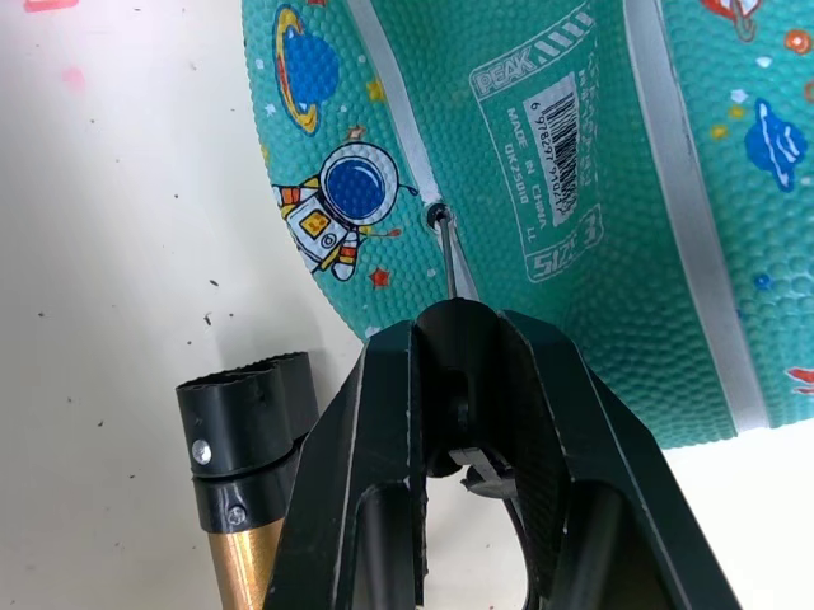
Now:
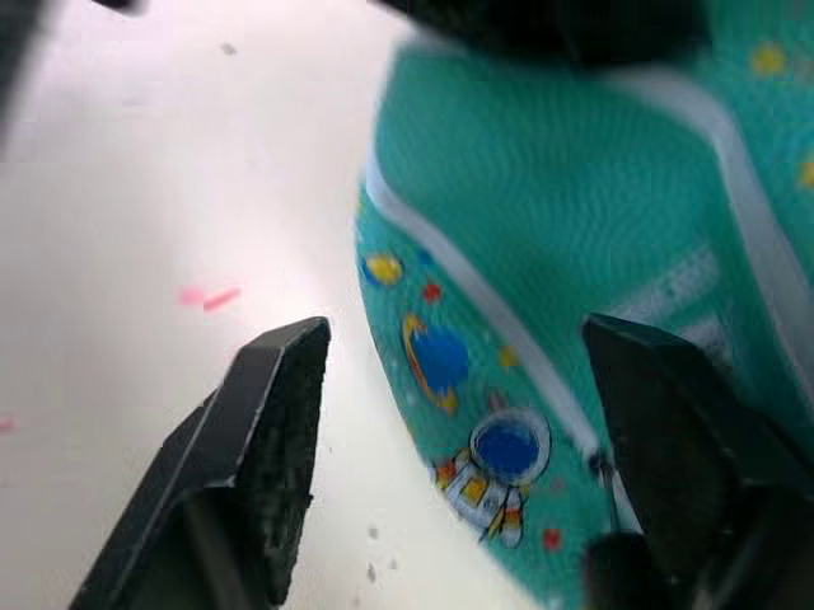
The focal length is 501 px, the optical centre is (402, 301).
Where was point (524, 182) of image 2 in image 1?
out of view
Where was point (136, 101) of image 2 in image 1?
out of view
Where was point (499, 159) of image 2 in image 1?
out of view
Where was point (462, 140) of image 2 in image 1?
out of view
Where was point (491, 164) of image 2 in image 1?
out of view
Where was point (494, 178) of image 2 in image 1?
out of view
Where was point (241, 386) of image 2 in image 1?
on the gripper
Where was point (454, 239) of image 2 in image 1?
out of view
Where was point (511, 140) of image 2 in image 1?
out of view
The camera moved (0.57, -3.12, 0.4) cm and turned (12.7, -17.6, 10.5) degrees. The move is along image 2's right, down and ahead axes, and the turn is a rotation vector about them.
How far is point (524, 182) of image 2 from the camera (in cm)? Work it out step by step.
Same point in image 1: out of view, so can't triangulate
Depth ≈ 10.7 cm
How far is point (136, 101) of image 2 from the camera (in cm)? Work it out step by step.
Same point in image 1: out of view, so can't triangulate
Depth ≈ 23.1 cm
